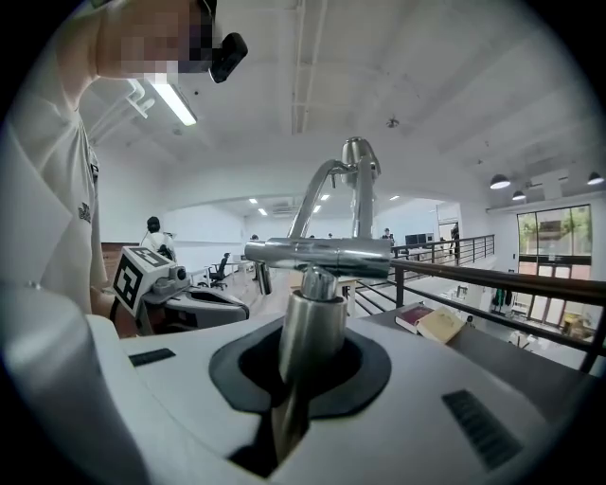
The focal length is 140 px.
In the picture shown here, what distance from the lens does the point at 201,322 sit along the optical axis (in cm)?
13.7

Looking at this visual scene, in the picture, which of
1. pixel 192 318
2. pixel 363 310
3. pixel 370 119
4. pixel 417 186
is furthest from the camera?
pixel 417 186

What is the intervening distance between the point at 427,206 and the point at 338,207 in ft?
11.826

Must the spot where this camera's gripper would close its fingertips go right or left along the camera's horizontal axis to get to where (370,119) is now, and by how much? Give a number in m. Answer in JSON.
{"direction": "right", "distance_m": 1.354}

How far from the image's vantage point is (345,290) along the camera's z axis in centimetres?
255.1

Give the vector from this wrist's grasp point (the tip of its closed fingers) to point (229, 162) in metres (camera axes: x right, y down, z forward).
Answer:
(-1.473, -1.591, 2.311)

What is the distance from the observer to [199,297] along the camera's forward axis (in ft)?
0.587

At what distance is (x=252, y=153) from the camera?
96.51 inches

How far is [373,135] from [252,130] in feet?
8.400

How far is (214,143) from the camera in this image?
231.3 centimetres

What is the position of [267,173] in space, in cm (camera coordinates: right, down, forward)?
(-70.1, -125.1, 248.7)

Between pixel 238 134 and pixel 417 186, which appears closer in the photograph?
pixel 238 134

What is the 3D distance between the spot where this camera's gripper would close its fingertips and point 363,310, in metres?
2.224

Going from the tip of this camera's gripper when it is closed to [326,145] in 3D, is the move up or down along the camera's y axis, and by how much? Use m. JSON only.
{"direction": "up", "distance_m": 1.971}

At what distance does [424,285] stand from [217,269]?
5863 mm

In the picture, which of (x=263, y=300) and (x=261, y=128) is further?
(x=263, y=300)

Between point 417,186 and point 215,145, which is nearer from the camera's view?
point 215,145

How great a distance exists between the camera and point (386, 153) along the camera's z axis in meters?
2.635

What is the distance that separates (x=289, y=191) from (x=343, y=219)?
3.069m

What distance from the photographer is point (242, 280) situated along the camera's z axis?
5.014 m

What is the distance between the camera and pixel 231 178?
7.972 feet

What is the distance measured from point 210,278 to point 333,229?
4.361 metres

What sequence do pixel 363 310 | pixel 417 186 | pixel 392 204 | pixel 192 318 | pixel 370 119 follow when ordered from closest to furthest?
1. pixel 192 318
2. pixel 363 310
3. pixel 370 119
4. pixel 417 186
5. pixel 392 204

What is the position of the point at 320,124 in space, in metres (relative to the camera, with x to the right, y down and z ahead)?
(0.310, -2.324, 2.393)

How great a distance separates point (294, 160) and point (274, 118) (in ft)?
2.899

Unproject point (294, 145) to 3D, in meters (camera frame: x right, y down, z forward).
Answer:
(-0.198, -1.876, 2.509)

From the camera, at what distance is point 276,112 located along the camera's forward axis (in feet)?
6.469
